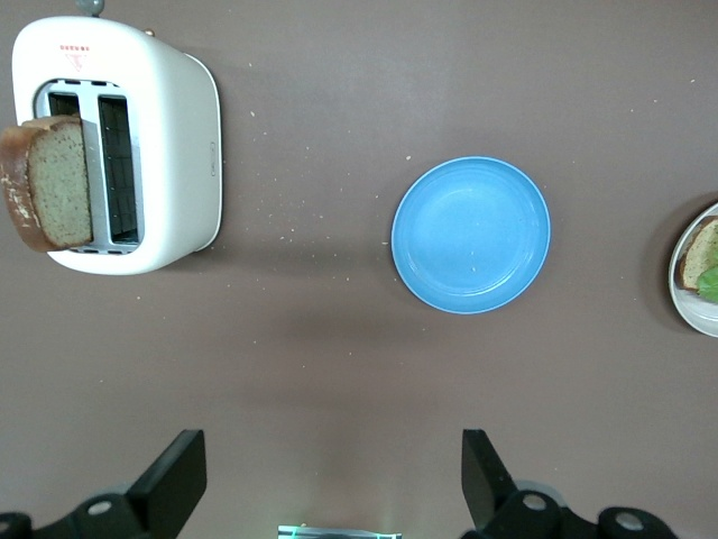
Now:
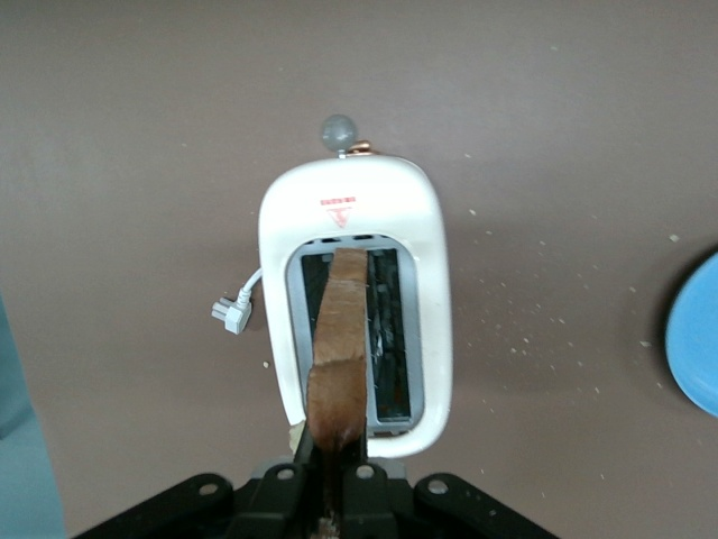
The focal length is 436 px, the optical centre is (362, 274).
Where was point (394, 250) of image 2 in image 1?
[125, 99]
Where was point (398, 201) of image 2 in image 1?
[125, 57]
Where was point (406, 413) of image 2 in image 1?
[137, 240]
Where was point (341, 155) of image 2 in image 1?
[88, 17]
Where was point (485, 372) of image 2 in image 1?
[259, 254]
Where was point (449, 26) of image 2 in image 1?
out of view
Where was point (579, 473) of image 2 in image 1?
[332, 349]
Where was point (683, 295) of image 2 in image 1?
[407, 203]
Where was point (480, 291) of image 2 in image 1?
[257, 183]
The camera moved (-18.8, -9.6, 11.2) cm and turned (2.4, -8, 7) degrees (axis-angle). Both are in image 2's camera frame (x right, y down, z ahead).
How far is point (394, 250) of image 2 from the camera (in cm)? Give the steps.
Same point in image 1: (125, 99)
Lens distortion: small
With the camera's turn undone = (125, 99) rotated by (-2.4, 8, -7) degrees = (185, 154)
Parallax in x = 185 - 394 = -209 px
Pixels from centre = 185 - 362 = -177 px
Depth = (focal length × move right - pixels from centre × move ahead) / parallax = (436 × (-18.8) - (-177) × 11.2) / (-209) = (-8196.8 - (-1982.4)) / (-209) = -6214.4 / (-209) = 29.7 cm
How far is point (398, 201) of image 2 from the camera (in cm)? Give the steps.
Same point in image 1: (125, 57)
Lens distortion: small
With the camera's turn undone = (125, 57) rotated by (-2.4, 8, -7) degrees = (181, 117)
Parallax in x = 181 - 398 = -217 px
Pixels from centre = 181 - 362 = -181 px
Depth = (focal length × move right - pixels from centre × move ahead) / parallax = (436 × (-18.8) - (-181) × 11.2) / (-217) = (-8196.8 - (-2027.2)) / (-217) = -6169.6 / (-217) = 28.4 cm
